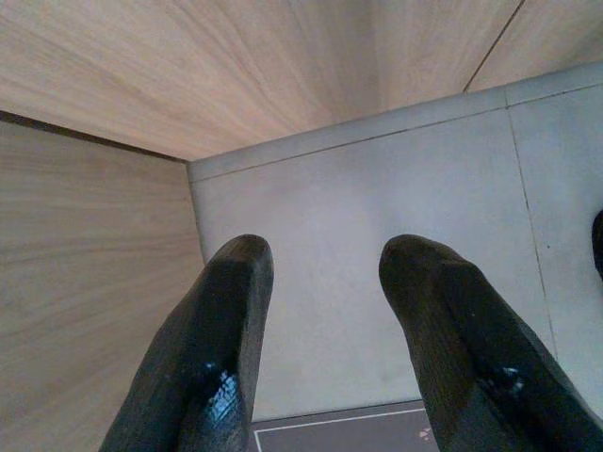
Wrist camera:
<question>Camera distance of point (149, 230)? Tell me briefly.</question>
<answer>In camera coordinates, point (149, 230) has a depth of 0.595 meters.</answer>
<question>What is the Euclidean distance between point (345, 291) and point (360, 375)? Tell me briefly.</question>
<answer>The estimated distance from point (360, 375) to point (345, 291) is 0.161 meters.</answer>
<question>Let me check the distance from point (463, 54) to point (393, 390). Tell me briefly.</question>
<answer>Point (463, 54) and point (393, 390) sit about 0.571 meters from each other.</answer>
<question>What distance separates point (360, 375) from the camera? Answer in a sentence.</question>
<answer>As far as I can tell, point (360, 375) is 0.712 meters from the camera.</answer>
<question>What distance separates point (393, 390) from the camera? Tell me briefly.</question>
<answer>From the lens, point (393, 390) is about 0.703 meters away.</answer>
<question>What's the spatial distance between point (285, 141) and point (149, 230)? Answer in a sentence.</question>
<answer>The actual distance between point (285, 141) and point (149, 230) is close to 0.292 meters.</answer>
<question>Point (463, 54) vs point (285, 141), which is nearer the lens? Answer in a sentence.</question>
<answer>Of point (463, 54) and point (285, 141), nearest the camera position is point (463, 54).</answer>
<question>What depth does the camera see point (345, 291) at? Tell me briefly.</question>
<answer>Looking through the camera, point (345, 291) is about 0.710 meters away.</answer>
